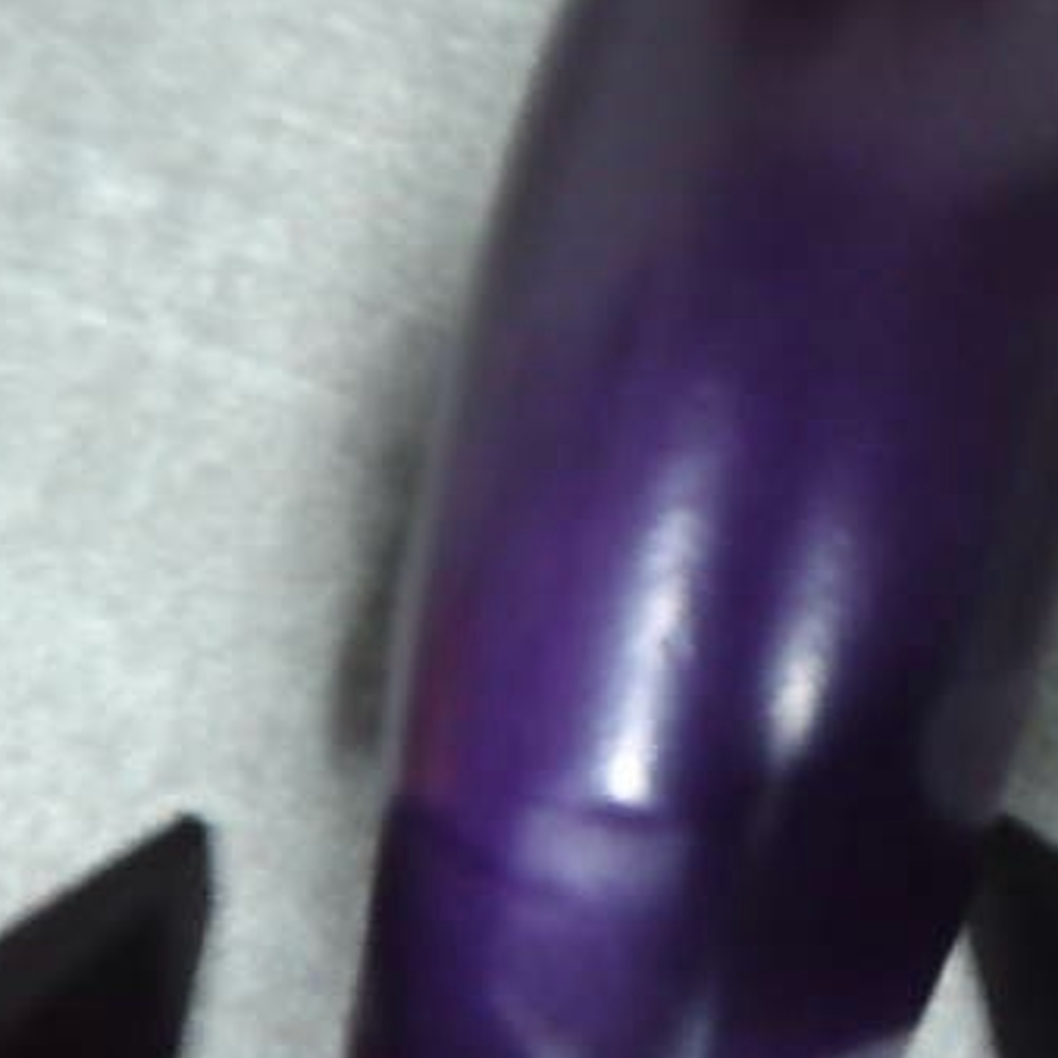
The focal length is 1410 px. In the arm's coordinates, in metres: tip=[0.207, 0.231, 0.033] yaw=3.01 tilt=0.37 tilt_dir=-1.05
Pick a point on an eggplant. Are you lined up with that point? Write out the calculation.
Eggplant: at (777, 552)
Where the gripper would land: (593, 854)
Offset right in the image ~ 0.019 m
Offset up in the image ~ 0.031 m
Image right, in the arm's axes = (cos(yaw), sin(yaw)) = (cos(3.01), sin(3.01)) = (-0.991, 0.131)
Image up, in the arm's axes = (-sin(yaw), cos(yaw)) = (-0.131, -0.991)
Move = offset right * image right + offset up * image up = 0.019 * (-0.991, 0.131) + 0.031 * (-0.131, -0.991) = (-0.023, -0.028) m
Target = tip + move = (0.207, 0.231) + (-0.023, -0.028) = (0.184, 0.203) m
Length of the move = sqrt((-0.023)**2 + (-0.028)**2) = 0.036 m
Lined up (within 0.02 m)? 0.036 >= 0.02, so no
